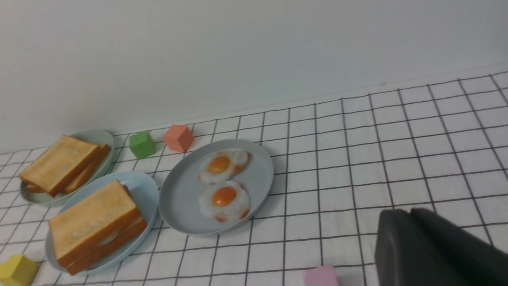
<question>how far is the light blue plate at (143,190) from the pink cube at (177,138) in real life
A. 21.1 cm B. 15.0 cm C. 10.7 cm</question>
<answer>C</answer>
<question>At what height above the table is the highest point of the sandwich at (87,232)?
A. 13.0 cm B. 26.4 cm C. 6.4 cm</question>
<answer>C</answer>
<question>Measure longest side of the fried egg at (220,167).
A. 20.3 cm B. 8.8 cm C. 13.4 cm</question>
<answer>B</answer>
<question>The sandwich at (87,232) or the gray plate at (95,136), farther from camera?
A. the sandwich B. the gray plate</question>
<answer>B</answer>
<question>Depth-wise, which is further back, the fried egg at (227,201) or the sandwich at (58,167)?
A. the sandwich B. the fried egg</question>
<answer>A</answer>
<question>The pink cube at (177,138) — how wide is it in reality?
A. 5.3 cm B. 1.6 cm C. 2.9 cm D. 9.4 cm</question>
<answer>A</answer>
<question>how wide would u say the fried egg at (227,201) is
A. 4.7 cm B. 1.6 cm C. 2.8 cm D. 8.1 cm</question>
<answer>D</answer>
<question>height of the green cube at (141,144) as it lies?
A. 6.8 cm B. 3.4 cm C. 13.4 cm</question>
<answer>B</answer>
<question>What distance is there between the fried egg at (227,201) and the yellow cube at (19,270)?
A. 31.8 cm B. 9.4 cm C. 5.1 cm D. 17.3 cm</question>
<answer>A</answer>
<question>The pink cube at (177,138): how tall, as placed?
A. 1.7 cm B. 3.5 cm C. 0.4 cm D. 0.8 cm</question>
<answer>B</answer>
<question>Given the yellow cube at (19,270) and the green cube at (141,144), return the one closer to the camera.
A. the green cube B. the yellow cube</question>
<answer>B</answer>
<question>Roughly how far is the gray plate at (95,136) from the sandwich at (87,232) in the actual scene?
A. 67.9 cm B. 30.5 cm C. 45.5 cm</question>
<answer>B</answer>
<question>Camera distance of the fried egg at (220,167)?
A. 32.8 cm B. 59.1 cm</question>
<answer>B</answer>
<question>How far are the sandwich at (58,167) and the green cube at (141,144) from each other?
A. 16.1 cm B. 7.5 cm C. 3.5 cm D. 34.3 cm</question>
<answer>A</answer>
